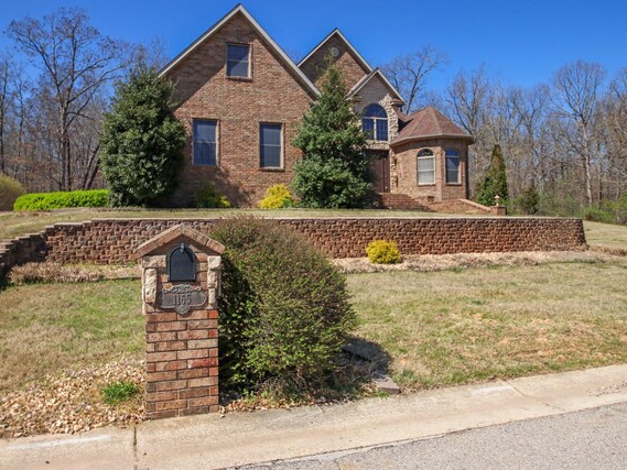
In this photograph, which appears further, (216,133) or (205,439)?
(216,133)

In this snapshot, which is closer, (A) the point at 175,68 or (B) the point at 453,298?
(B) the point at 453,298

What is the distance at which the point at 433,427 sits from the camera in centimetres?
389

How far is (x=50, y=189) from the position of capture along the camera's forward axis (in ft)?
132

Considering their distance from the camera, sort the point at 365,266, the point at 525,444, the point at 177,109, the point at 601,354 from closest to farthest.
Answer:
the point at 525,444, the point at 601,354, the point at 365,266, the point at 177,109

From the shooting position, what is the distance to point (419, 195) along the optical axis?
23076mm

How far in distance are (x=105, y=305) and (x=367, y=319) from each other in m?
4.38

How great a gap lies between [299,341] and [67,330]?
386 centimetres

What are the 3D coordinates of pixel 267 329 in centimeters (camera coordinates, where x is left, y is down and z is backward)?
(42, 85, -422)

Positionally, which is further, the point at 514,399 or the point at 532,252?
the point at 532,252

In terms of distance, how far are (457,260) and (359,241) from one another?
110 inches

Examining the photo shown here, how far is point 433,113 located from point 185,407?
73.9 feet

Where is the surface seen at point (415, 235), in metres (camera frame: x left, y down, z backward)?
(-3.00, 0.00, -13.90)

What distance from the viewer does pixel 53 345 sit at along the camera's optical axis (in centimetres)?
562

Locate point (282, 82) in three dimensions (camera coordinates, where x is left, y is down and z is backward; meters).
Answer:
(1.37, -6.78, -20.87)

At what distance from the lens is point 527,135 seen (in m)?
47.1

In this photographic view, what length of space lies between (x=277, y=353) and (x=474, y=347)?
2.90m

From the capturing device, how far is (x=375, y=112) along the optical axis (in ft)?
79.9

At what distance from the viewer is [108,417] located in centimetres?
389

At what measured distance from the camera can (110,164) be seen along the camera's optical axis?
1769 cm

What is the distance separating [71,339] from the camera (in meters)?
5.88

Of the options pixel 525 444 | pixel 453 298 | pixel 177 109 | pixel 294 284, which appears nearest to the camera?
pixel 525 444

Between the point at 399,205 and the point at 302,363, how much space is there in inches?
718
